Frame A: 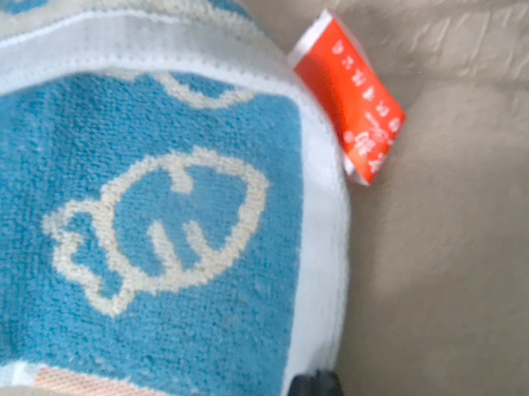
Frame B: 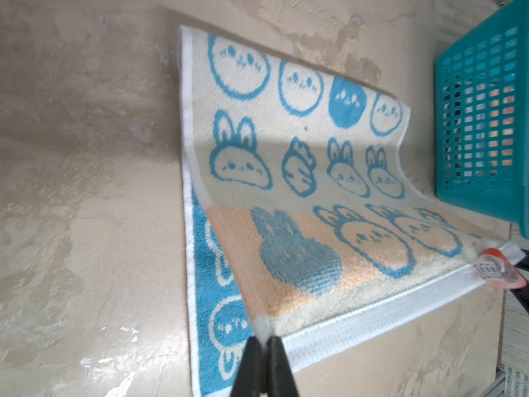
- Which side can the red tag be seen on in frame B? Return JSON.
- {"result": "right"}
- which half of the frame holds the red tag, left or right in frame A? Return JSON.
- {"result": "right"}
